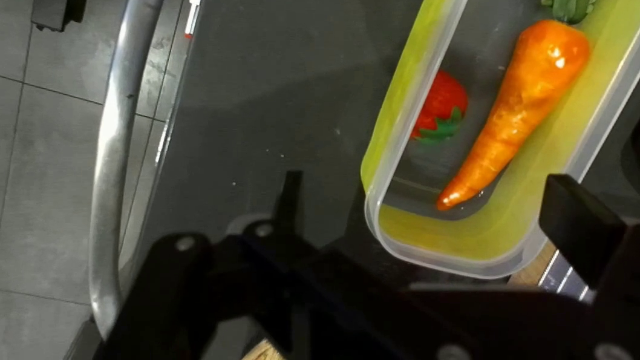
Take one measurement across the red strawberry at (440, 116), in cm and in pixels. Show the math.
True size ≈ 3.9 cm
Edges: (430, 142), (456, 80)
Apparent size = √((456 − 430)² + (142 − 80)²) = 67 px
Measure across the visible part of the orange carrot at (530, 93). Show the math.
True size ≈ 11.1 cm
Edges: (484, 187), (565, 25)
Apparent size = √((565 − 484)² + (187 − 25)²) = 181 px
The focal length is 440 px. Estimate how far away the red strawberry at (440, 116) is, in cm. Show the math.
Depth = focal length × true size ÷ apparent size = 440 × 3.9 ÷ 67 = 25.6 cm
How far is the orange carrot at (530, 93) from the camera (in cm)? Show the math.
Depth = focal length × true size ÷ apparent size = 440 × 11.1 ÷ 181 = 27.0 cm
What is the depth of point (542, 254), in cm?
33.3
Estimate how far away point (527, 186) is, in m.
0.289
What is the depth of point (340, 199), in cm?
31.4
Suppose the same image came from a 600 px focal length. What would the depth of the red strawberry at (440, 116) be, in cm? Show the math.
Depth = focal length × true size ÷ apparent size = 600 × 3.9 ÷ 67 = 34.9 cm
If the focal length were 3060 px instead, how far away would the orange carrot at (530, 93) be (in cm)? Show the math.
Depth = focal length × true size ÷ apparent size = 3060 × 11.1 ÷ 181 = 187.7 cm
